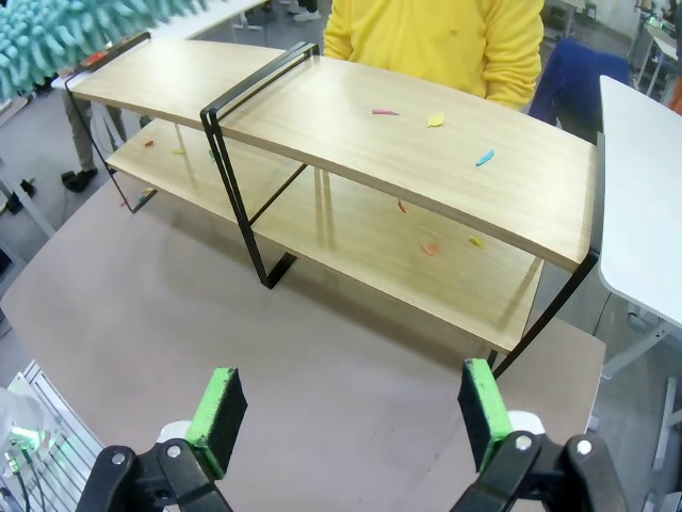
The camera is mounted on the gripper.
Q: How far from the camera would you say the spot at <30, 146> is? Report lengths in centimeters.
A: 255.2
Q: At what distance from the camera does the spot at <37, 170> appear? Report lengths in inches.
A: 90.8
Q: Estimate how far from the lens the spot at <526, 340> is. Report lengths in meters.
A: 0.386
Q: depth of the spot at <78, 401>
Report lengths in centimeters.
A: 54.8
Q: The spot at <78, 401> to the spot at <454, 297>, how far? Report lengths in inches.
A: 25.7
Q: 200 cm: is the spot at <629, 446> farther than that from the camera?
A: No.
